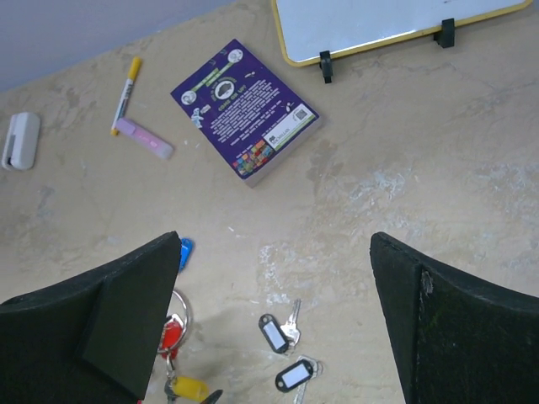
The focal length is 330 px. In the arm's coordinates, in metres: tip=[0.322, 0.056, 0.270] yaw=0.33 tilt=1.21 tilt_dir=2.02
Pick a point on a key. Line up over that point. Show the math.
Key: at (290, 330)
Going straight down, the gripper lands at: (342, 282)
Offset right in the picture ≈ -0.064 m
Offset up in the picture ≈ -0.053 m
Picture right, in the arm's axes = (cos(yaw), sin(yaw)) = (cos(0.33), sin(0.33)) = (0.946, 0.324)
Picture up, in the arm's axes = (-sin(yaw), cos(yaw)) = (-0.324, 0.946)
Move = offset right · picture right + offset up · picture up = -0.064 · (0.946, 0.324) + (-0.053) · (-0.324, 0.946) = (-0.043, -0.071) m
New position = tip + move = (0.322, 0.056) + (-0.043, -0.071) = (0.279, -0.015) m
Length of the move = √((-0.043)² + (-0.071)²) = 0.083 m
Lined up before the move (within 0.02 m)? 0.083 ≥ 0.02, so no
